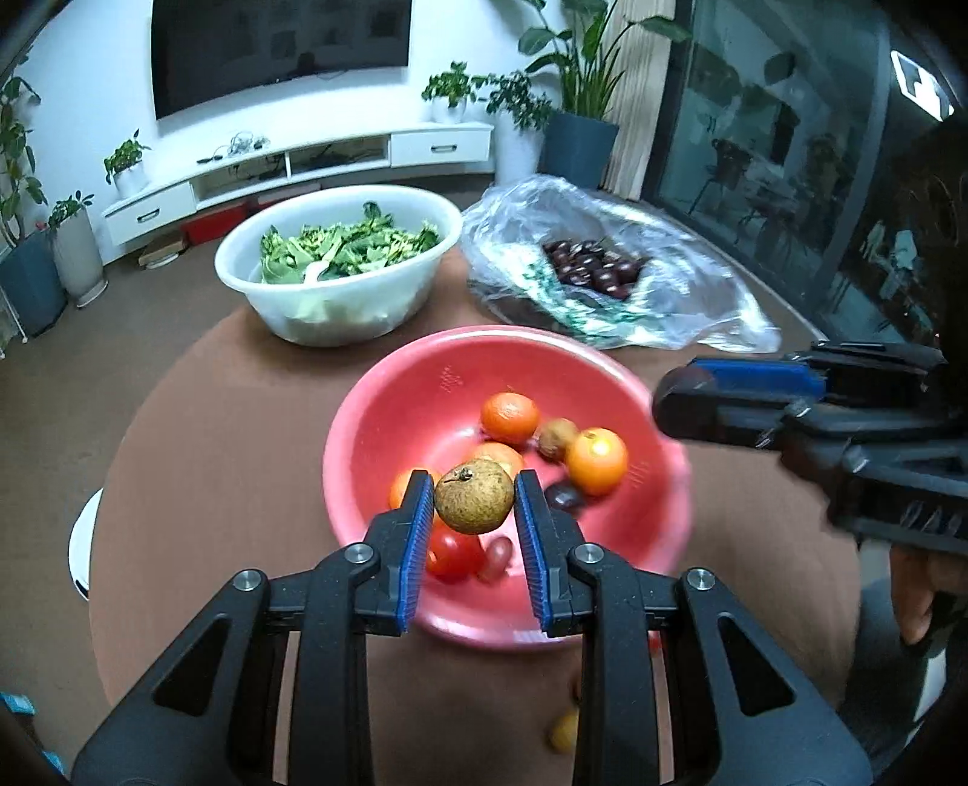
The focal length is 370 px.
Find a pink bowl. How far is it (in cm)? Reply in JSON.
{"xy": [415, 410], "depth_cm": 23.4}
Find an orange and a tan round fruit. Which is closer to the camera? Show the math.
Orange: pixel (596, 459), depth ≈ 20.4 cm
Tan round fruit: pixel (475, 495), depth ≈ 11.2 cm
Compare the depths: 11.2 < 20.4
Closer to the camera: tan round fruit
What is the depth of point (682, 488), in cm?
17.2
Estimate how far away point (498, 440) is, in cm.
23.6
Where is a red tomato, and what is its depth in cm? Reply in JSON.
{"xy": [455, 555], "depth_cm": 17.3}
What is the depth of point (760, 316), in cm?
27.0
